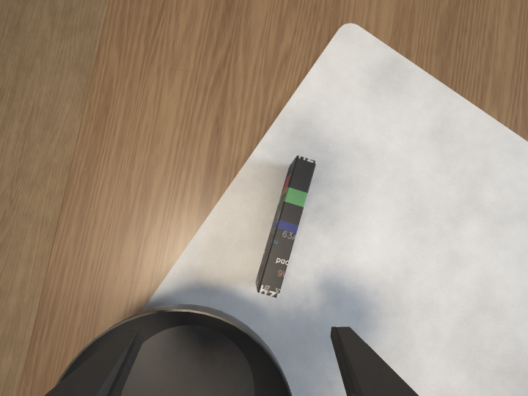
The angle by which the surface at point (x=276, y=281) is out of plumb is 90°.
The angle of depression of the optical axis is 84°.
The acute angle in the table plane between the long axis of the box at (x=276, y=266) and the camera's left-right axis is 73°.
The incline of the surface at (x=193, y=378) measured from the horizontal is 0°.
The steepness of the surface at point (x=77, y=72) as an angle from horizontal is 0°.
